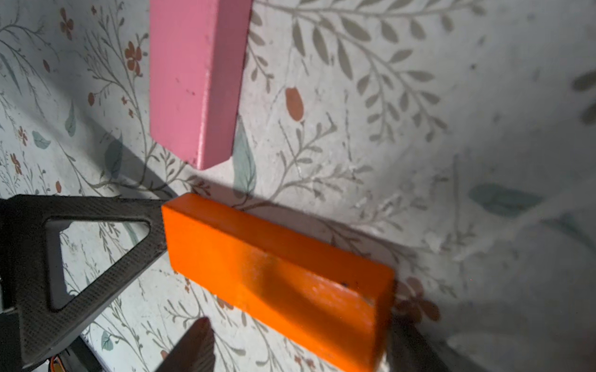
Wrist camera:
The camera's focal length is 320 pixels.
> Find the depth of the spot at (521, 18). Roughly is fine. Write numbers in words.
six centimetres
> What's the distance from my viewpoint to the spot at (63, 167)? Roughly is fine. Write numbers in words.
twenty-one centimetres
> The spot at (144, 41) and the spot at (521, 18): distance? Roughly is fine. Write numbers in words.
thirteen centimetres
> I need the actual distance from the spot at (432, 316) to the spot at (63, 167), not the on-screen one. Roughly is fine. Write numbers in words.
twenty-three centimetres
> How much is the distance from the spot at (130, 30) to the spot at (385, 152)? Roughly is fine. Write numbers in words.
eleven centimetres
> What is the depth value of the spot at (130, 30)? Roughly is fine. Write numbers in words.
thirteen centimetres
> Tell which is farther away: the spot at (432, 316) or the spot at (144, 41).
the spot at (144, 41)
